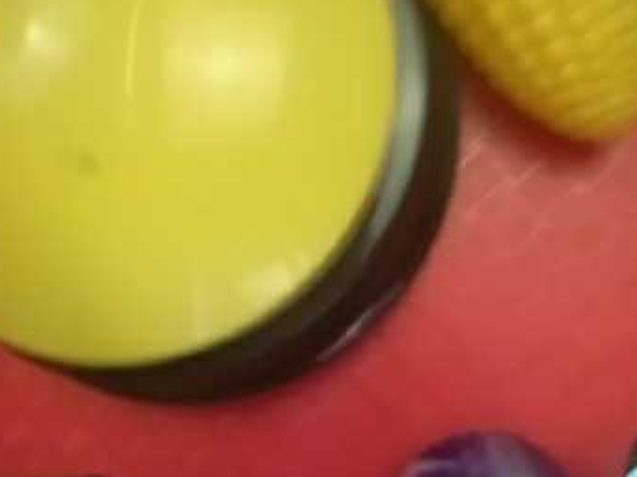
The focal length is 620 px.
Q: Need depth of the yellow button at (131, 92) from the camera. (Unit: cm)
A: Approximately 7.2cm.
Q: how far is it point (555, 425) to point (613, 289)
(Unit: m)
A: I get 0.024m.
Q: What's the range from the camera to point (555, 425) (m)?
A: Roughly 0.094m from the viewpoint.
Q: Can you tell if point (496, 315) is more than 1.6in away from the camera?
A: Yes.
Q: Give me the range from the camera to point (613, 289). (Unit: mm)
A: Somewhere near 95mm.
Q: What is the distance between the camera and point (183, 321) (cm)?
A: About 7.3cm from the camera.
